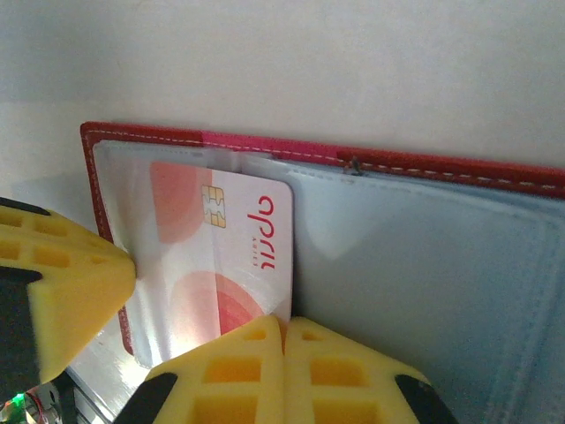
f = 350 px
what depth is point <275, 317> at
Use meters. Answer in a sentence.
The distance between the lens and point <275, 317> is 0.093 m.
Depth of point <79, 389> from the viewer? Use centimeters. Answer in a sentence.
The camera is separated from point <79, 389> by 23.7 cm.
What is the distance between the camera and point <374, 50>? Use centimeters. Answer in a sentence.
Point <374, 50> has a depth from the camera of 6.7 cm.
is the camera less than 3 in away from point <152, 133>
no
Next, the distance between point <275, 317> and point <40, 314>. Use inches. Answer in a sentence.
The direct distance between point <275, 317> and point <40, 314> works out to 2.5 in.
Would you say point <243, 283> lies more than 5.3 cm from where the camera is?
yes
